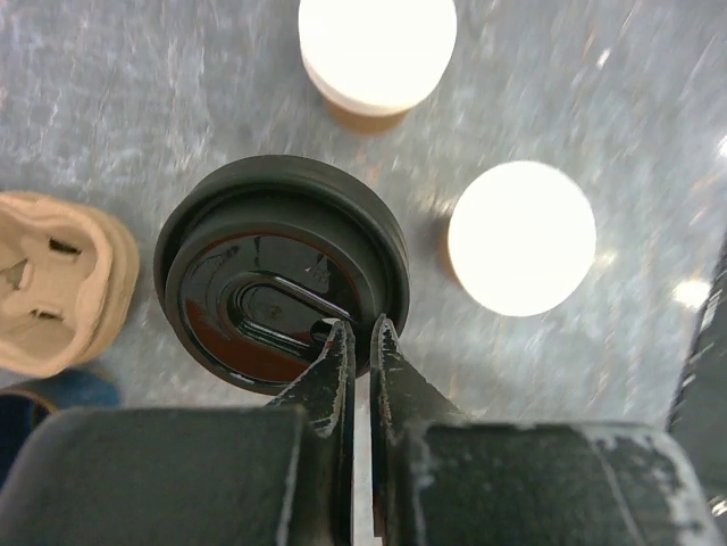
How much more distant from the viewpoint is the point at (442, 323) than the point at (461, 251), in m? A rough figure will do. 0.09
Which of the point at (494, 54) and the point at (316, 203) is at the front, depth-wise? point at (316, 203)
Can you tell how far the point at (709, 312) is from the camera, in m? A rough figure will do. 0.37
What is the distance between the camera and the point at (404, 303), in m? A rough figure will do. 0.15
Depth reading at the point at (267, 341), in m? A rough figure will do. 0.15
